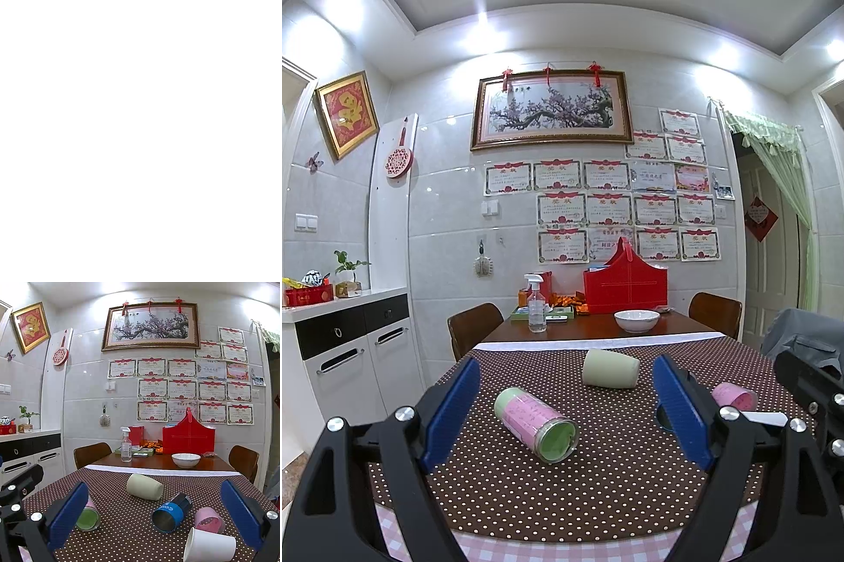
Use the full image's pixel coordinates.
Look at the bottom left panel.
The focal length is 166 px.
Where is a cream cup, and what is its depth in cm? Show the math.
Position in the image: (144, 486)
Opposite edges: (127, 481), (162, 493)
Apparent size = √((162 - 127)² + (493 - 481)²) = 37 px
Physical size ≈ 12.1 cm
Depth = focal length × physical size / apparent size = 166 × 12.1 / 37 = 54.3 cm
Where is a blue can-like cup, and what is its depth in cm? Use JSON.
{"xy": [172, 513], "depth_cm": 34.9}
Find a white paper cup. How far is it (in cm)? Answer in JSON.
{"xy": [209, 546], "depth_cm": 22.5}
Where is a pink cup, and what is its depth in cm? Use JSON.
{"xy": [209, 519], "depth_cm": 32.3}
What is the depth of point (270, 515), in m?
0.065
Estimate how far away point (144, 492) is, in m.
0.501
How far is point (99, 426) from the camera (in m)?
1.544
